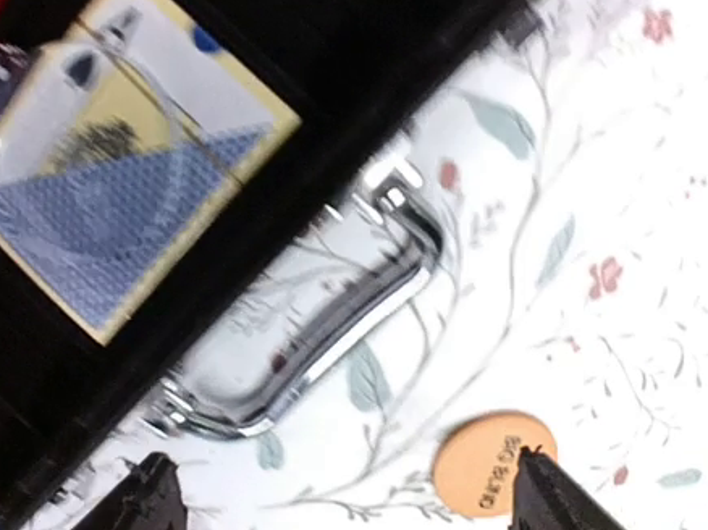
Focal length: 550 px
How far left/right must the TCP travel to sit in line with the orange disc @ <477, 461>?
(A) left: 4.8 cm
(B) right: 4.8 cm
(B) right: 4.8 cm
How far does the TCP still need to travel forward to reach the level of the orange disc @ <477, 461>?
(A) 1.7 cm
(B) 12.1 cm
(C) 3.2 cm
(D) 6.3 cm
(D) 6.3 cm
